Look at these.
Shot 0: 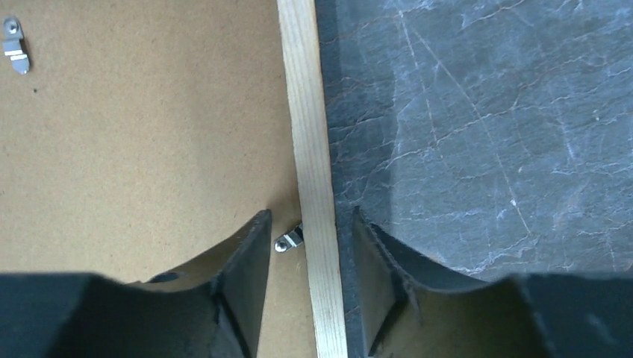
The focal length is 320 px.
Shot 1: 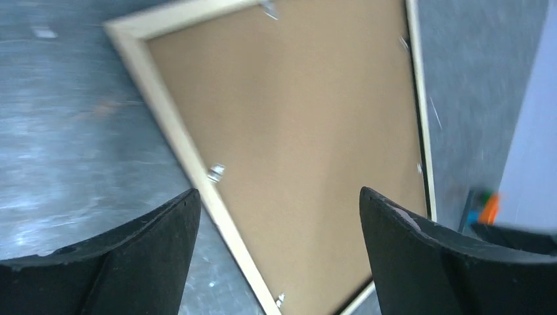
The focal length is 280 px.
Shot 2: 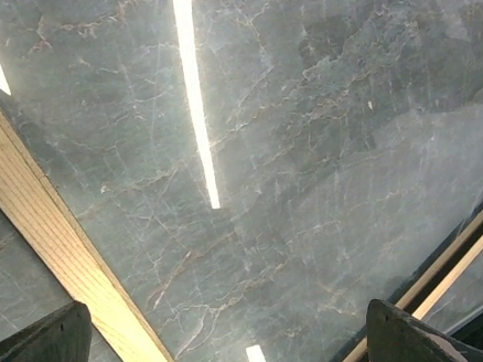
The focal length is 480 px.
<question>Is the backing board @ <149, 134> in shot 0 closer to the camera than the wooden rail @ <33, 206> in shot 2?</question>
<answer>yes</answer>
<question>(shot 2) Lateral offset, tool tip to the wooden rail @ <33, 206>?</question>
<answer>3 in left</answer>
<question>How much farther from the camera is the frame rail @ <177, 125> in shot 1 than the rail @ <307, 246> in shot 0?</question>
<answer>4 in</answer>
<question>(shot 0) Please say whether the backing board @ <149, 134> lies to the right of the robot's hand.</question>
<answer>no</answer>
